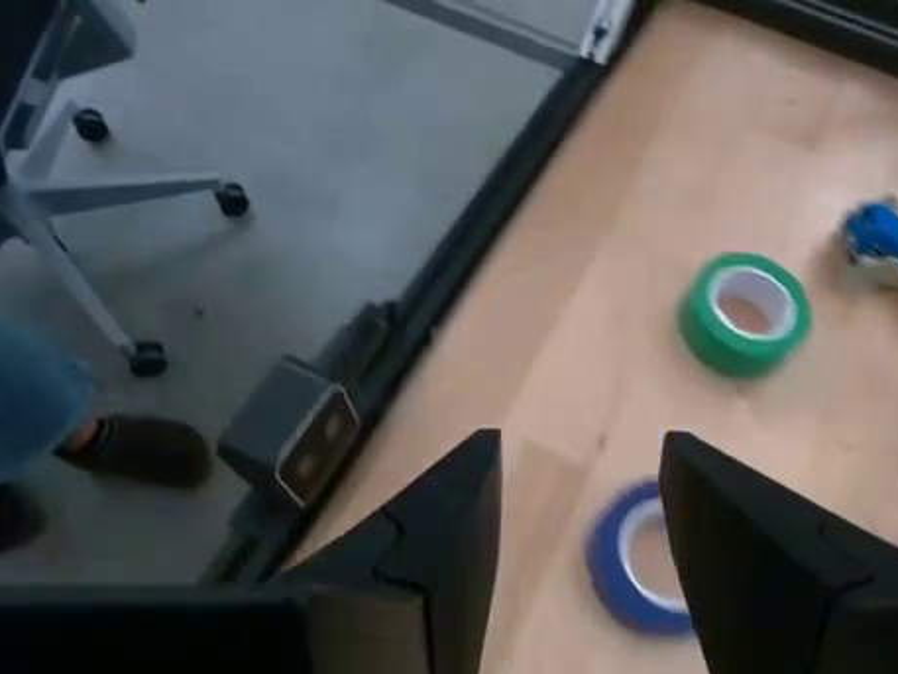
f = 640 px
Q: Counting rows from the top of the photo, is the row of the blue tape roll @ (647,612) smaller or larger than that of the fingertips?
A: The row number is larger for the blue tape roll @ (647,612).
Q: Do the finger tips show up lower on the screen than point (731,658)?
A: No.
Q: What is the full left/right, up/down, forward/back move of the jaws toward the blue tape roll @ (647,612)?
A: Approximately 0.034 meters to the right, 0.124 meters down and 0.099 meters forward.
